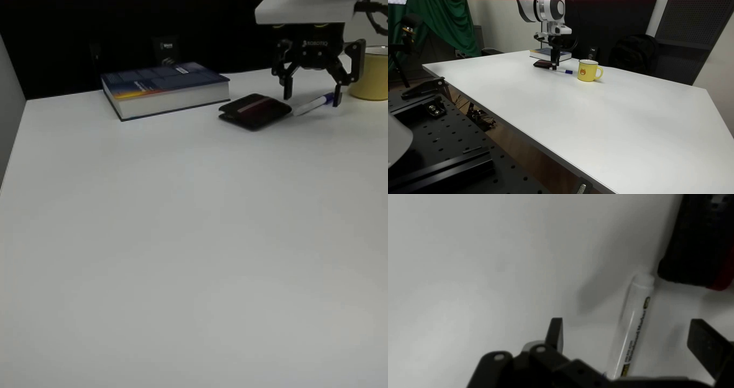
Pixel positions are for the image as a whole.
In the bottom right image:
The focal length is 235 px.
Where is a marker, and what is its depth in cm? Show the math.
Pixel: (633, 320)
Edges: (618, 322), (641, 328)
Span in pixels = √((641 - 618)² + (328 - 322)²) = 24 px
True span ≈ 1.8 cm
Distance = focal length · true span / span in pixels = 235 · 1.8 / 24 = 17.6 cm
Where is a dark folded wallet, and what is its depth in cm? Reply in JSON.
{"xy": [713, 243], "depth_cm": 13.2}
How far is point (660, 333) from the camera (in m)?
0.183
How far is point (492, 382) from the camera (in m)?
0.091
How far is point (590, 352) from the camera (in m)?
0.193
